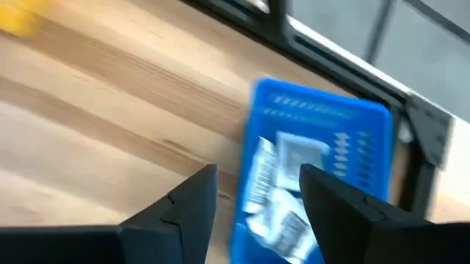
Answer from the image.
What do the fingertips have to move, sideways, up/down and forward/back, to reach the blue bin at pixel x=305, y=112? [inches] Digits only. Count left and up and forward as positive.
(-1.8, 0.1, 3.8)
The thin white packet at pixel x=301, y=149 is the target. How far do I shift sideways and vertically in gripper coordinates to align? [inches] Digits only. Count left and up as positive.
(-1.8, -1.4)
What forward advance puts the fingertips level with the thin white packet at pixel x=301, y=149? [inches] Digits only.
4.1
